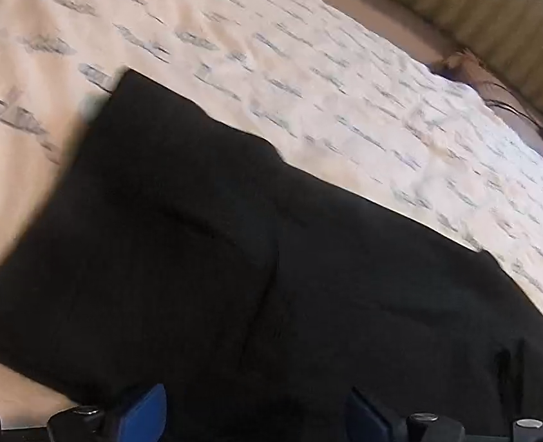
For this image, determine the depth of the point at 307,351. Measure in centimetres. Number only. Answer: 18.8
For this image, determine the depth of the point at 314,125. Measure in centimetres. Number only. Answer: 36.1
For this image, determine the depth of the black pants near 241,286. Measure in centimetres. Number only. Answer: 18.8
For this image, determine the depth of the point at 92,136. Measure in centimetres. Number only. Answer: 19.8
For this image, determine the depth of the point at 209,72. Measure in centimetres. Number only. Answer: 33.1
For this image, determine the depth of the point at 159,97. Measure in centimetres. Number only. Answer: 22.0
